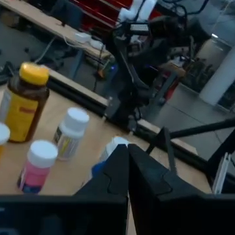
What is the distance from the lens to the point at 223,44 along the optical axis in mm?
4587

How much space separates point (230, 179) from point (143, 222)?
0.837 m

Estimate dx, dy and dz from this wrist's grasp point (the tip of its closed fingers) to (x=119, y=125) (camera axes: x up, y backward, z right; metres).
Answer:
(-0.007, -0.639, -0.001)

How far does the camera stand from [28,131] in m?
0.383

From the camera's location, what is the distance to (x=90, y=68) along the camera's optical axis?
12.485 ft

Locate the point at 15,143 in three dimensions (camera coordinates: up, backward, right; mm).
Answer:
(-48, -383, -189)

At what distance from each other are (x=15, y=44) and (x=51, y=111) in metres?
3.322

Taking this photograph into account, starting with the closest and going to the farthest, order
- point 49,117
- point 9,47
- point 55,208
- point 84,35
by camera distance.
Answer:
1. point 55,208
2. point 49,117
3. point 84,35
4. point 9,47

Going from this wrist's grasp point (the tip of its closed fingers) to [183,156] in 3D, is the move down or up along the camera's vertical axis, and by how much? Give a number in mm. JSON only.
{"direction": "down", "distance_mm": 121}

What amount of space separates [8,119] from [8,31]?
163.09 inches

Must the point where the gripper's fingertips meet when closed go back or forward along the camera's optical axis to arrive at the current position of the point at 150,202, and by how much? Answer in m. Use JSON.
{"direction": "back", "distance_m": 0.043}

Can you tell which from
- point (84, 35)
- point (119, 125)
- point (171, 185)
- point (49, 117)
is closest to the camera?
point (171, 185)

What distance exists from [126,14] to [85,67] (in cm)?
156.4

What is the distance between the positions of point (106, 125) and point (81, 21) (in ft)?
9.358

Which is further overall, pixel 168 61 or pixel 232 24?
pixel 232 24

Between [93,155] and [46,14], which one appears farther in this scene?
[46,14]

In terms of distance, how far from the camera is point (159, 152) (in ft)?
2.393

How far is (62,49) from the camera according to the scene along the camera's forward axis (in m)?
3.425

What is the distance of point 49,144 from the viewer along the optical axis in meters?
0.305

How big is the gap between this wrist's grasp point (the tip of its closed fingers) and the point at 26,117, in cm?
29.6

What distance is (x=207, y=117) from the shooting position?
4.241m

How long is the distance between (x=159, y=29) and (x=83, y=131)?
352 millimetres

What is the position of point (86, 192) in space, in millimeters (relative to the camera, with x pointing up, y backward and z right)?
(-21, -59, -9)

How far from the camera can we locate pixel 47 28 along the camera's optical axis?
222.0 cm

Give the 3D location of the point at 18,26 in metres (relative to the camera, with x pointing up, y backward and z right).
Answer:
(1.746, -3.967, -1.900)

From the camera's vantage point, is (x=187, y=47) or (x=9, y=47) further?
(x=9, y=47)

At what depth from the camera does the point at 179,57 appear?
1.872ft
